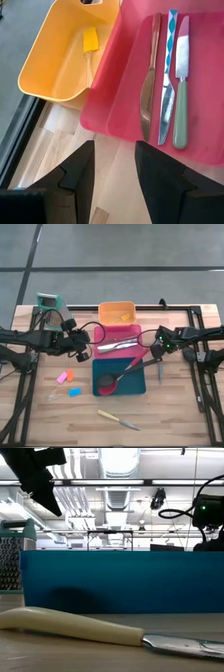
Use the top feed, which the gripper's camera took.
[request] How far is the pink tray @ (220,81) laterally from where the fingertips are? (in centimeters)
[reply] 16 cm to the right.
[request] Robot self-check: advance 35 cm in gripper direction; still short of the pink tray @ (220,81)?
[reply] No.
